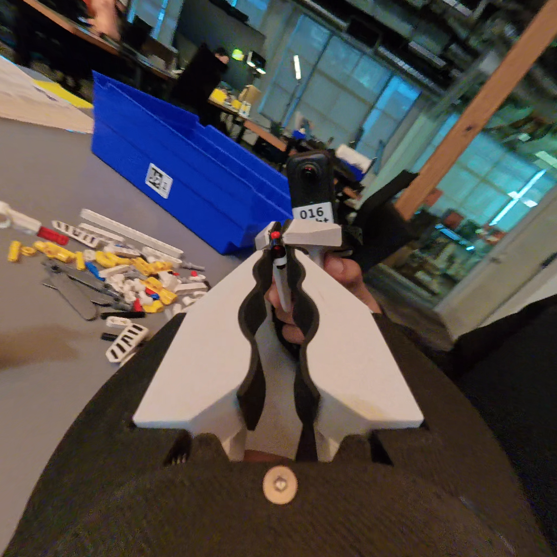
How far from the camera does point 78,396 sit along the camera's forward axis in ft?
0.541

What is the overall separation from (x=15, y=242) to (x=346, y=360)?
0.270m

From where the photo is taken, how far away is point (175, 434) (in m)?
0.061

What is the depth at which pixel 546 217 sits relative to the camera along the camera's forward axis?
9.748ft

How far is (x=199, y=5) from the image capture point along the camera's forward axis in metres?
5.039

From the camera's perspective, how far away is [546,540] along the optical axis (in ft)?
0.553

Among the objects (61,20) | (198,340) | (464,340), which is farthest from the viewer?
(61,20)

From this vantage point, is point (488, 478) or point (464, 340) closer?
point (488, 478)

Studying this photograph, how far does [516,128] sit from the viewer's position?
4.259 m

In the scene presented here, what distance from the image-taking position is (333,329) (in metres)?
0.089

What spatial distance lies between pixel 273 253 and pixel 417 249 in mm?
5073

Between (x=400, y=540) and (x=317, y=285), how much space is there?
0.078 meters

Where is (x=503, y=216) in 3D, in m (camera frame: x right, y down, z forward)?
(3.405, -0.919, 4.325)

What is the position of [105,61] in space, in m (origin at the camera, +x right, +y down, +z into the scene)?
(-1.203, -1.501, 2.104)

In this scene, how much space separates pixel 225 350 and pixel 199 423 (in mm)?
22

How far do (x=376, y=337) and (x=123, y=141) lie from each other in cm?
45.1

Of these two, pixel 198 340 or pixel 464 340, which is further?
pixel 464 340

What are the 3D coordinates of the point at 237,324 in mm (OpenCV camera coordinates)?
(-13, 15, 91)

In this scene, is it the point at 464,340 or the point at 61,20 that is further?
the point at 61,20

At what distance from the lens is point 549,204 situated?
3.058 meters

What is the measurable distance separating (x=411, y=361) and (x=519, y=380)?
0.257 metres

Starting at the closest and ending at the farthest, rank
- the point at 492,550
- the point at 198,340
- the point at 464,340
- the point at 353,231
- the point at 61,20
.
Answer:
the point at 492,550
the point at 198,340
the point at 353,231
the point at 464,340
the point at 61,20

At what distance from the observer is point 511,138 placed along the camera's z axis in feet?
14.437
